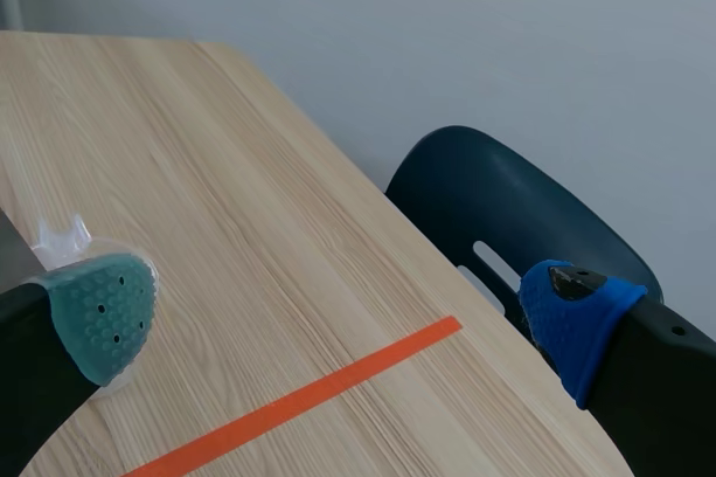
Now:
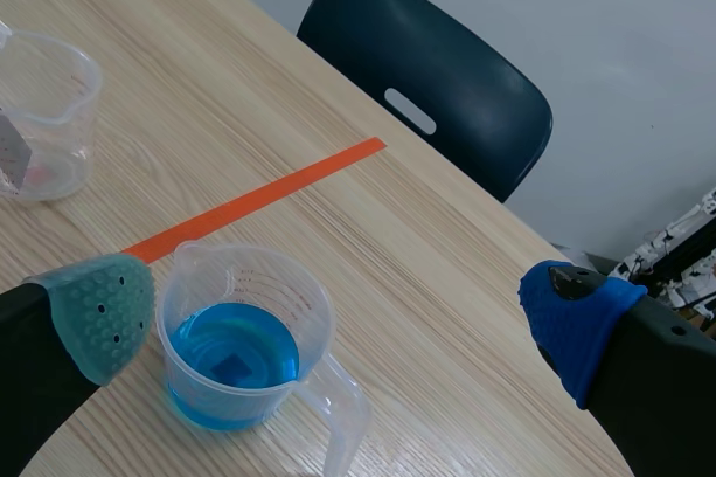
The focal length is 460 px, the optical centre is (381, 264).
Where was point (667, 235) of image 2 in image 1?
out of view
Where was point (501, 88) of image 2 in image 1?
[602, 259]
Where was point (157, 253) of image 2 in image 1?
[182, 468]
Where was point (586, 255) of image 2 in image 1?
hidden
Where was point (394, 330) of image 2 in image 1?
out of view
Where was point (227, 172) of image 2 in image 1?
[280, 362]
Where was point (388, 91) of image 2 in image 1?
[476, 244]
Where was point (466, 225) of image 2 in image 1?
[546, 438]
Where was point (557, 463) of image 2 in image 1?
out of view
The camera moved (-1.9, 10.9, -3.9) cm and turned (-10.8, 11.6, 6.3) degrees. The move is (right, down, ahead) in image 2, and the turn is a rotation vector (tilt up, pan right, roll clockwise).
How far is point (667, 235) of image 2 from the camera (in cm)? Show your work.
In image 1: out of view, so can't triangulate
Estimated depth ≈ 156.7 cm
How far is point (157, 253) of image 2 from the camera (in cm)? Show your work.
In image 1: (182, 468)
Lens distortion: small
Corrected for the turn = (182, 468) rotated by (10.8, -11.6, -6.3) degrees = (100, 413)
Parallax in y = 413 - 253 = 160 px
Pixels from centre = 413 - 264 = 149 px
Depth = (focal length * move down - pixels from centre * move ahead) / parallax = (460 * 10.9 - 149 * (-3.9)) / 160 = (5014 - (-581.1)) / 160 = 5595.1 / 160 = 35.0 cm
